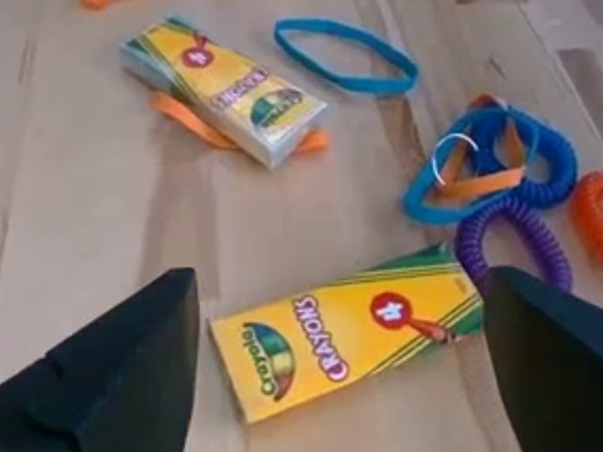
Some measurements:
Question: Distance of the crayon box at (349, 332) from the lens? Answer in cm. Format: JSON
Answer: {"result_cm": 23.8}

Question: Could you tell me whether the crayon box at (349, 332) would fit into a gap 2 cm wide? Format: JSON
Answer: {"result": false}

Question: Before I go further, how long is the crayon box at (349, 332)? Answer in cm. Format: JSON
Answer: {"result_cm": 9.5}

